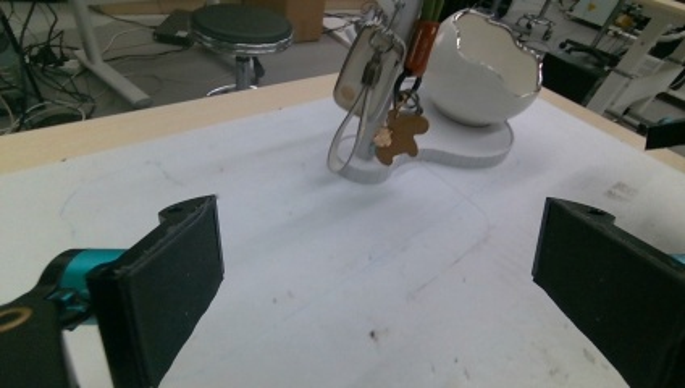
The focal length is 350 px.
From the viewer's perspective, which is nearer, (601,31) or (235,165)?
(235,165)

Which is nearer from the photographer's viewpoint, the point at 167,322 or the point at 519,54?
the point at 167,322

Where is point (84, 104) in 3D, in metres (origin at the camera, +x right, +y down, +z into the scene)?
(-0.996, -0.347, 1.343)

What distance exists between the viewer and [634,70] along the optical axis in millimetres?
1597

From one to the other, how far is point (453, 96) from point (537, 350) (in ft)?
0.83

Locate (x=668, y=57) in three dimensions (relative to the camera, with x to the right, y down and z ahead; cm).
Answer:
(181.0, -76.1, 194.3)

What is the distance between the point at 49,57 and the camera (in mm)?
1467

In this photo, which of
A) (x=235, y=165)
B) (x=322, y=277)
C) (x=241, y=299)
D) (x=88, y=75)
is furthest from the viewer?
(x=88, y=75)

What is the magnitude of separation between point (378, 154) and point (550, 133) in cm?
29.0

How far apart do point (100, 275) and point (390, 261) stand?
0.22 metres

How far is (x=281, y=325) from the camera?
8.17 inches

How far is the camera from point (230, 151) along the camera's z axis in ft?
1.04

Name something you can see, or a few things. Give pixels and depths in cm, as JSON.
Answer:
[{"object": "bowl", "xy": [483, 68], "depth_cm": 33.9}, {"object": "keys", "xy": [380, 97], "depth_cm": 27.2}]

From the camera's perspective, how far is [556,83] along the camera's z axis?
187.6 cm

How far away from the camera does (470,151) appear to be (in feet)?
1.20

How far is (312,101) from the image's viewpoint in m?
0.41

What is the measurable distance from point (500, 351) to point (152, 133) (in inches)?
13.74

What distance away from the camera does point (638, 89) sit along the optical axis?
5.777 feet
